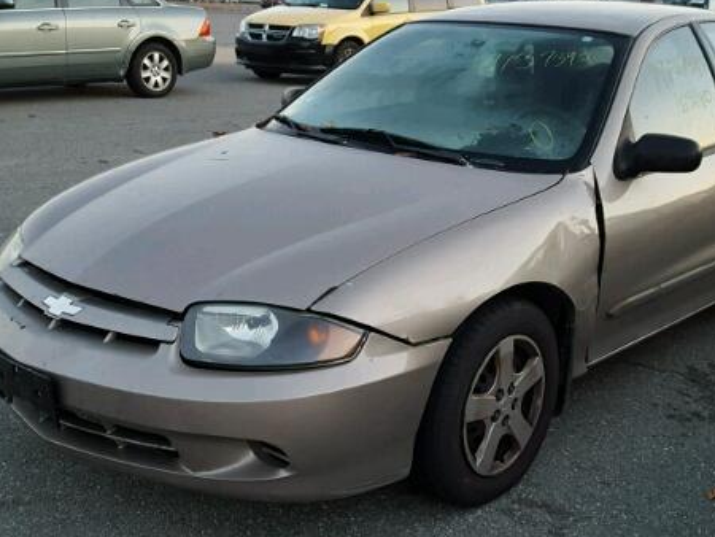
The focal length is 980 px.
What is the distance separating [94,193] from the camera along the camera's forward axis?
11.6 ft

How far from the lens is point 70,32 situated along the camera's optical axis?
11295 mm

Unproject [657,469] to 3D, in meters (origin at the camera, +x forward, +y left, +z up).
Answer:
(3.35, -1.03, -0.69)

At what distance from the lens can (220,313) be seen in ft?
8.65

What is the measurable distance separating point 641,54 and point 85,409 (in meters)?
2.42

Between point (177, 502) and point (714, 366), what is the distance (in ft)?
8.10

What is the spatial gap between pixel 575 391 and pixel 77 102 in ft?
30.9

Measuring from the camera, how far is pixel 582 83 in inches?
144

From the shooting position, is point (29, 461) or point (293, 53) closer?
point (29, 461)

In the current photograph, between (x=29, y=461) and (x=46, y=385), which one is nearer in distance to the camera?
(x=46, y=385)

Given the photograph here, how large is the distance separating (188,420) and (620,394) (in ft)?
6.75

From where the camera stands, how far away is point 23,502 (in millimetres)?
3047

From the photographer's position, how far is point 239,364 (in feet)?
8.43

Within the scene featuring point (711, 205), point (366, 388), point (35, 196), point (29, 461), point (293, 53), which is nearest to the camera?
point (366, 388)

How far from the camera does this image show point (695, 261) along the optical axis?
12.8 ft

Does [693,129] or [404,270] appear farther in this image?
[693,129]

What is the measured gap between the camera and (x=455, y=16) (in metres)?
4.35

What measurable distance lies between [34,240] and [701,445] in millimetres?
2433

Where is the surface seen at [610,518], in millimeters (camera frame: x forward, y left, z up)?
(3025, -785, -775)

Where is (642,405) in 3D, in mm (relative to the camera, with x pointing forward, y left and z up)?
(3854, -1129, -544)

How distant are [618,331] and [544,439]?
0.55 metres

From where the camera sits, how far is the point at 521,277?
9.81ft

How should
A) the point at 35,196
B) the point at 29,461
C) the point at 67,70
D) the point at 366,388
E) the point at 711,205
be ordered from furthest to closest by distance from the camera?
the point at 67,70 → the point at 35,196 → the point at 711,205 → the point at 29,461 → the point at 366,388
